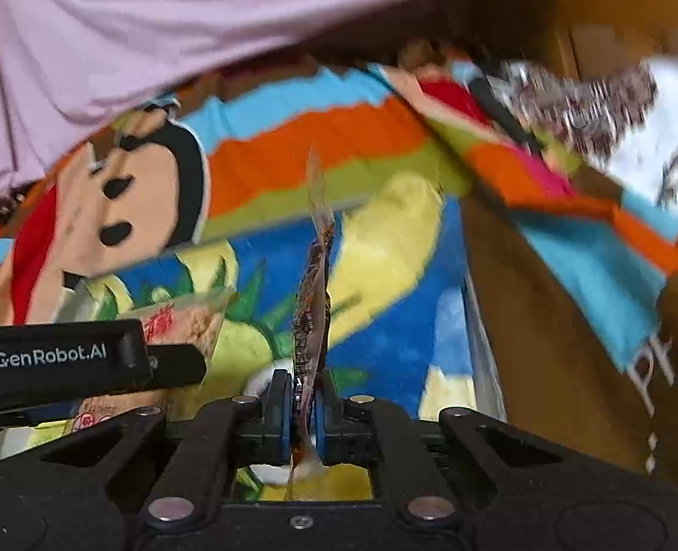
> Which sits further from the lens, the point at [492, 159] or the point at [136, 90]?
The point at [136, 90]
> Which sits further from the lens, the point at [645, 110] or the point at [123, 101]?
The point at [123, 101]
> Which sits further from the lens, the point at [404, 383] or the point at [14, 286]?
The point at [14, 286]
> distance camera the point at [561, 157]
Approximately 29 centimeters
